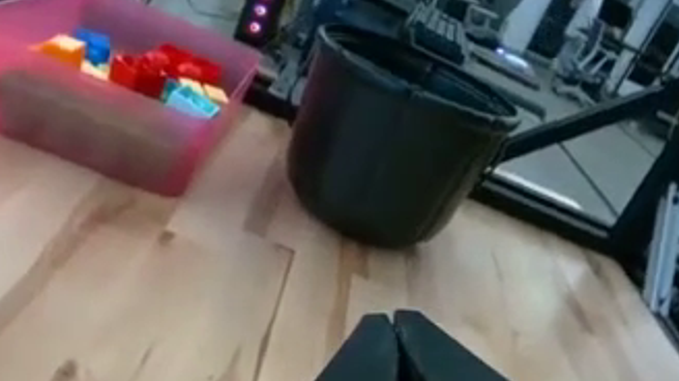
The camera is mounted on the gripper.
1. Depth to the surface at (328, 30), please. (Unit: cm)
57.2 centimeters
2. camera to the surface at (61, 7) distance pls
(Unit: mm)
610 millimeters
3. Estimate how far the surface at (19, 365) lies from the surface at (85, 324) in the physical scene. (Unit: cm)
4.4 centimeters
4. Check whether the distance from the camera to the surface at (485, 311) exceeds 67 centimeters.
no
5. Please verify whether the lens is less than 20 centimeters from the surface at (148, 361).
no
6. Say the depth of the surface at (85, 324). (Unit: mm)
328 millimeters
